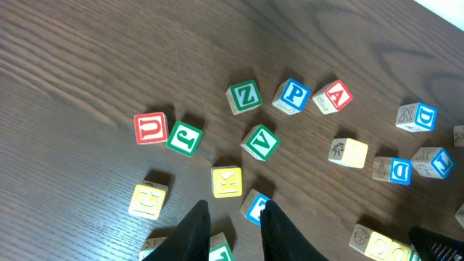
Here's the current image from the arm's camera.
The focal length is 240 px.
Input: Tell me how far it is between the yellow block at <226, 177> and the blue-lettered cube at <416, 117>.
(1) 27.0 inches
(2) 16.5 inches
(3) 10.1 inches
Output: (3)
Input: teleop here, will the yellow block at <226, 177> fit between the pads at 2 inches open?
(1) Yes
(2) No
Output: (1)
Input: What's the camera depth reading for the blue-lettered cube at <416, 117>?
(1) 11.8 inches
(2) 2.8 inches
(3) 5.8 inches
(4) 24.1 inches
Output: (1)
Input: How much distance separates the camera from the yellow block at <226, 177>?
(1) 6.1 inches
(2) 9.9 inches
Output: (2)
